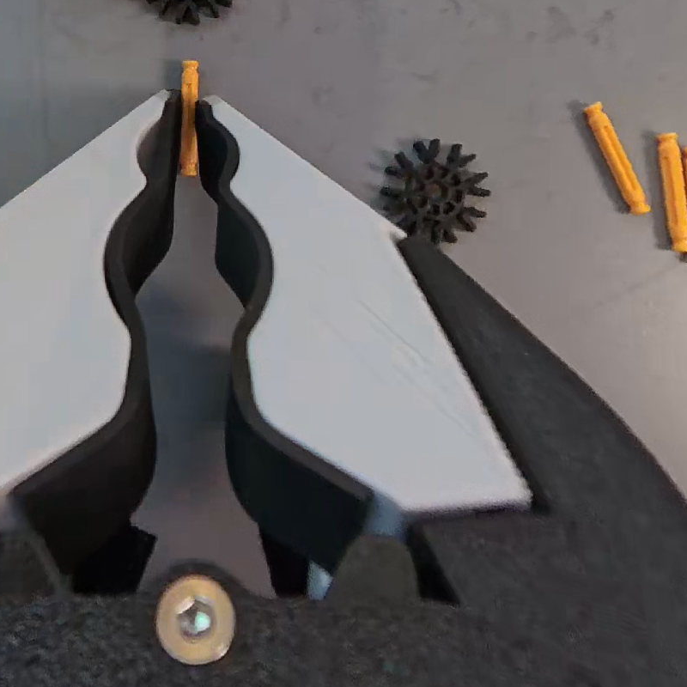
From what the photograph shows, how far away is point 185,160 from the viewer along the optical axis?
13.9cm

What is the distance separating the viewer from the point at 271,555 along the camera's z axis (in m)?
0.163

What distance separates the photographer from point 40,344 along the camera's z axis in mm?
76

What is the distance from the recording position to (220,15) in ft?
0.461

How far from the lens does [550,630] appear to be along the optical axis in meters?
0.067
